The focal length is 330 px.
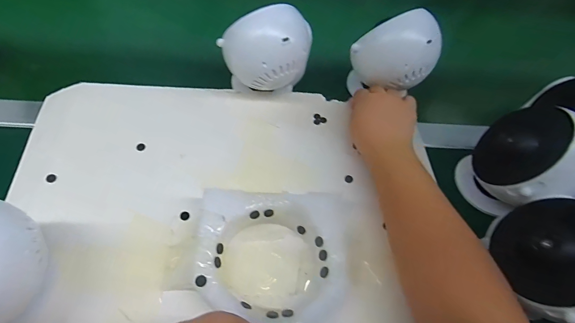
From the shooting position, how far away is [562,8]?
95.1 centimetres

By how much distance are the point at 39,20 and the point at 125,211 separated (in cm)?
93.4

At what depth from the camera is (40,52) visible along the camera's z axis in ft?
3.214

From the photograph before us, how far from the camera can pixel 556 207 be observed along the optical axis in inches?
12.64

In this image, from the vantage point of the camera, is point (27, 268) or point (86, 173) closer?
point (27, 268)

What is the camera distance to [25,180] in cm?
34.6

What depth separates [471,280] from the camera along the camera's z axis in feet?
0.924

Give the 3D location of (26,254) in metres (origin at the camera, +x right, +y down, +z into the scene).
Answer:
(-0.202, 0.072, 0.240)

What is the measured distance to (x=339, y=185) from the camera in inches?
16.32

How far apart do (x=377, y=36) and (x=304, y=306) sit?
1.054 feet

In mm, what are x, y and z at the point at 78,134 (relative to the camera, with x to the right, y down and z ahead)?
(-255, -32, 383)

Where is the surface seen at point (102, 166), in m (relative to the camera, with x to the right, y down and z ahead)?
(-0.219, 0.006, 0.375)

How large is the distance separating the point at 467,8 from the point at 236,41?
24.76 inches

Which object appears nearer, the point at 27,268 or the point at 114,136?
the point at 27,268

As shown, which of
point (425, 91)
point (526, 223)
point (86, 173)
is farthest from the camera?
point (425, 91)

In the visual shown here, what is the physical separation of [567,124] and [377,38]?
0.209 meters

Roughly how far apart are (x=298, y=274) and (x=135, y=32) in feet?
3.495

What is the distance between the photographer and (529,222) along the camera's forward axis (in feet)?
1.064

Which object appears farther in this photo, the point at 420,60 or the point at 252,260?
the point at 420,60

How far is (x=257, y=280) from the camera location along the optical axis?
0.336 m

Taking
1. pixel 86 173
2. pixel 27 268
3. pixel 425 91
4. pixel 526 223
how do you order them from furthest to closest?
pixel 425 91 > pixel 86 173 > pixel 526 223 > pixel 27 268

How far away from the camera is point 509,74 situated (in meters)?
1.032

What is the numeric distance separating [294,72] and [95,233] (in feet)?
0.972
